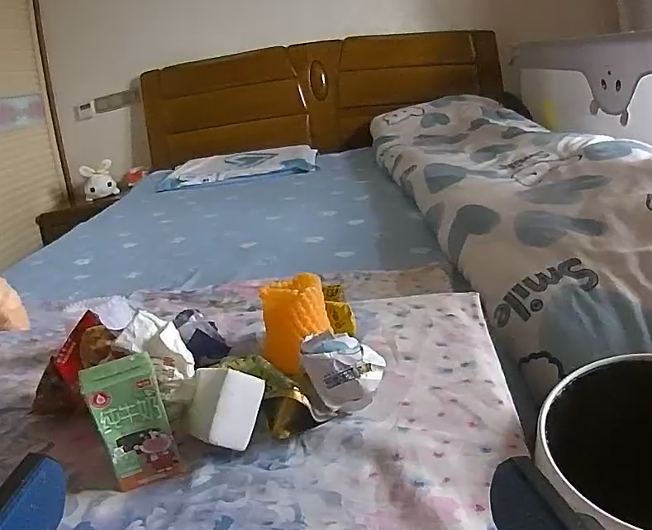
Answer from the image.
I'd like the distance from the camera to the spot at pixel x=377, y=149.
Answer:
around 6 ft
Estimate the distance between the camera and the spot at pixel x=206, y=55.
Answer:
around 8 ft
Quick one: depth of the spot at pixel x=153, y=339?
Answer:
around 1 ft
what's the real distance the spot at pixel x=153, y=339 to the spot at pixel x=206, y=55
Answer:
around 8 ft
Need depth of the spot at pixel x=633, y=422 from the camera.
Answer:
around 1 ft
